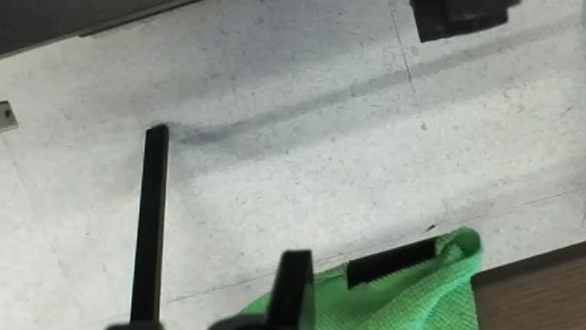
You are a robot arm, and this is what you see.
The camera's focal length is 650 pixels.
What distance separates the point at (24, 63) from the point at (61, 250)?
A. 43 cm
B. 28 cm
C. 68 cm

B

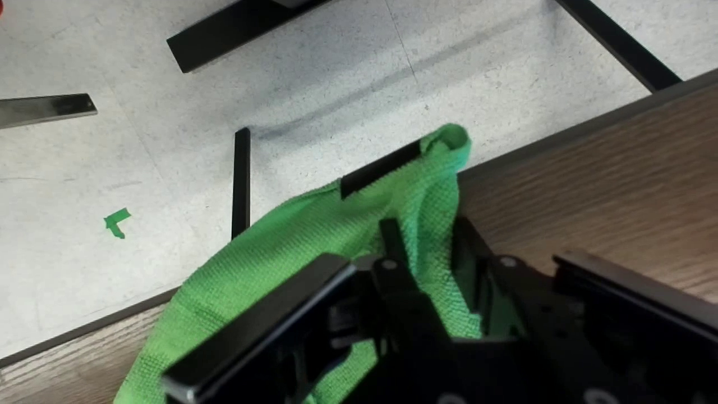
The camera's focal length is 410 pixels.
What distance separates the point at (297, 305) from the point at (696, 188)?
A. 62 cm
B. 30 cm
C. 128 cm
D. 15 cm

D

